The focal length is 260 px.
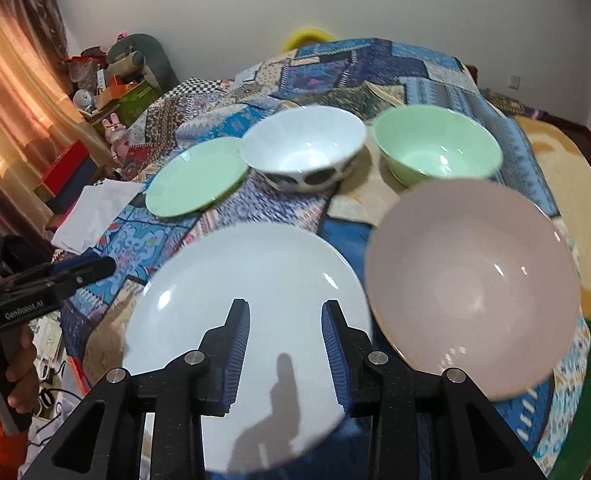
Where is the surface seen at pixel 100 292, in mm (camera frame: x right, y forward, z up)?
(-251, 267, -66)

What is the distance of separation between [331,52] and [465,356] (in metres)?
0.754

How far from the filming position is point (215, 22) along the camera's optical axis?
1.046 meters

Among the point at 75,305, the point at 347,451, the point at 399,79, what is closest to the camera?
the point at 347,451

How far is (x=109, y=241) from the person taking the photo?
330 mm

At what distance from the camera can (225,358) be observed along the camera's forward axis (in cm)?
7.6

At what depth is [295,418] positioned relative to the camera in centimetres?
12.2

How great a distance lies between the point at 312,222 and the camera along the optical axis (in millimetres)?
227

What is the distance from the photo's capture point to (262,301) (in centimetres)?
18.7

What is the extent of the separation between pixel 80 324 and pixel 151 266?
0.130 metres

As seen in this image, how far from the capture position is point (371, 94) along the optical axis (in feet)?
1.363

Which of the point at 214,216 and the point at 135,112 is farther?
the point at 135,112

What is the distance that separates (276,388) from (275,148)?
0.262m

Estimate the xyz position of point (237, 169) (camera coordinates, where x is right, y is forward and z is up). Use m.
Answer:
(-0.077, 0.341, 0.096)

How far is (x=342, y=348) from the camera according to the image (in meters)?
0.082

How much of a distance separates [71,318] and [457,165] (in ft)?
1.681

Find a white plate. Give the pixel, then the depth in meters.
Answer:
(257,286), 0.195 meters

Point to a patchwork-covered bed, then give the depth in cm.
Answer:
(440, 64), 46.4 cm

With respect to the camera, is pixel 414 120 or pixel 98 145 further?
pixel 98 145
